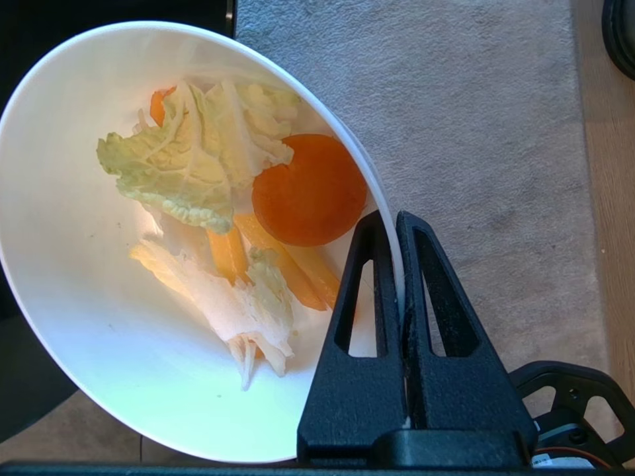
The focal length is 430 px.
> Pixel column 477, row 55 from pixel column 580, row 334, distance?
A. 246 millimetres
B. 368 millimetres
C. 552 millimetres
C
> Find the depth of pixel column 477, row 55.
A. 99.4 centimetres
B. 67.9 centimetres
B
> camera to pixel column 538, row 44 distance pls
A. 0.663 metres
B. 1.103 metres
A
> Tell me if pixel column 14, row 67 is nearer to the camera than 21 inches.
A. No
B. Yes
B
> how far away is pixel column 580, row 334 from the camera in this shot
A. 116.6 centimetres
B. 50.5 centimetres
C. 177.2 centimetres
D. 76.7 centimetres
D
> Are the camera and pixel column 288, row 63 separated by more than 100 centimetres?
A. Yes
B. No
B
